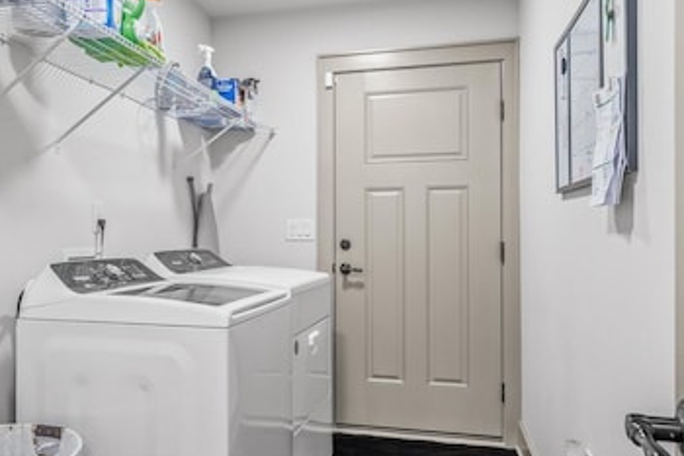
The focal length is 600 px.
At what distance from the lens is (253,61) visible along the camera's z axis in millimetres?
3446

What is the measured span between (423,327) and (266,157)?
4.22 feet

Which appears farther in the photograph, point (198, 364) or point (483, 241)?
point (483, 241)

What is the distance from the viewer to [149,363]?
1.58 meters

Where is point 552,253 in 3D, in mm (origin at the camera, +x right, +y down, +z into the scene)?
(764, 94, 2310)

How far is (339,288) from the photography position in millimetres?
3375

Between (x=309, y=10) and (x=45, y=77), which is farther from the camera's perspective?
(x=309, y=10)

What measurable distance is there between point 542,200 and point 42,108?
195cm

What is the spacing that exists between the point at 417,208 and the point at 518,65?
2.92 ft

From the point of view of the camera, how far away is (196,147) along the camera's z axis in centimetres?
319

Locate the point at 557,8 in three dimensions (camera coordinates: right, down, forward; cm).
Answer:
(74, -76, 218)

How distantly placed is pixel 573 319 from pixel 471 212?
138 centimetres

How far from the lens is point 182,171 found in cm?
303

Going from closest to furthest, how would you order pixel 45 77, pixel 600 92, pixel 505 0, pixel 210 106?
1. pixel 600 92
2. pixel 45 77
3. pixel 210 106
4. pixel 505 0

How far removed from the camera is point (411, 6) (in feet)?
10.8

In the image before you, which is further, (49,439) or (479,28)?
(479,28)

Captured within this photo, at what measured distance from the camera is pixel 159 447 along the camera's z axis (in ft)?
5.13

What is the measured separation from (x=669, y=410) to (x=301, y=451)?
1505 mm

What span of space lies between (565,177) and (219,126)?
6.14 ft

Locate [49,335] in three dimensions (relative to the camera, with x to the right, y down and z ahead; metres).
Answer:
(-0.84, 0.31, 1.64)

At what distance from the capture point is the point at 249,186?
11.2 ft

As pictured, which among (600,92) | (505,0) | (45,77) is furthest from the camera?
(505,0)

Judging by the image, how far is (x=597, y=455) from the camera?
5.42ft
